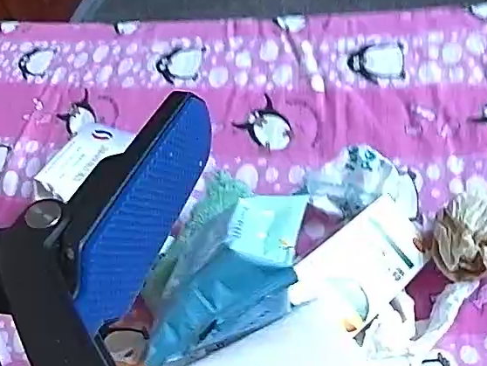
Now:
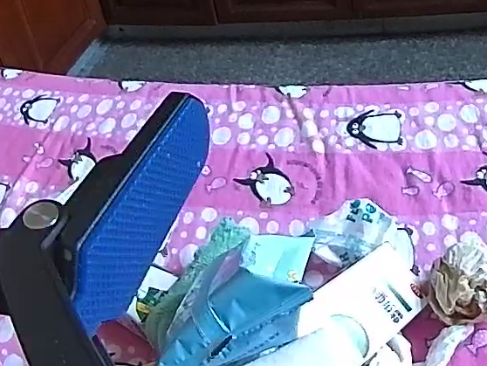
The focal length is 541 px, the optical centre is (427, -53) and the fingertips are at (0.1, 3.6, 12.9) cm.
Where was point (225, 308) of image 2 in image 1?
[210, 289]
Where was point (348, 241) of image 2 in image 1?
[348, 191]
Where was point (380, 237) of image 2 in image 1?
[381, 186]
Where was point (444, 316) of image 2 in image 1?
[448, 272]
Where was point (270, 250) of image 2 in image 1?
[260, 215]
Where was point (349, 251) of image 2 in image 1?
[349, 201]
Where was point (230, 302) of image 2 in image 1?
[214, 283]
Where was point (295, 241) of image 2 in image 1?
[287, 201]
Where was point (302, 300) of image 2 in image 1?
[286, 282]
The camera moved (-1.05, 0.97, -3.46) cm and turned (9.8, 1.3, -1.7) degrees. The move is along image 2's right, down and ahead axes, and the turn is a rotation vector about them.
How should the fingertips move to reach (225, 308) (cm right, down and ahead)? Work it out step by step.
In image 1: (210, 289)
Lens distortion: large, but it has little effect on this depth
Corrected for the turn = (210, 289) rotated by (-9.8, -1.3, 1.7) degrees = (151, 432)
Shift in y = 432 − 308 = 124 px
Pixels from centre = 432 − (-53) = 485 px
Depth = (focal length × move down − pixels from centre × move ahead) / shift = (541 × 0.97 − 485 × (-3.46)) / 124 = (524.77 − (-1678.1)) / 124 = 2202.87 / 124 = 17.8 cm
Right of the camera ≈ -8.4 cm
Down from the camera ≈ 15.1 cm
From the fingertips = (right, down, depth) − fingertips = (-8.4, 15.1, 17.8) − (0.1, 3.6, 12.9) = (-8.5, 11.5, 4.9) cm
Between the fingers? no
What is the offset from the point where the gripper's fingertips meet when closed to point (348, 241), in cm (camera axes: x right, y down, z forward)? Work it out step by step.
In image 1: (348, 191)
Lens distortion: too large to triangulate
Depth by eye ≈ 32.3 cm
Right of the camera ≈ -5.3 cm
Down from the camera ≈ 19.7 cm
From the fingertips = (right, down, depth) − fingertips = (-5.3, 19.7, 32.3) − (0.1, 3.6, 12.9) = (-5.4, 16.1, 19.4) cm
Between the fingers? no
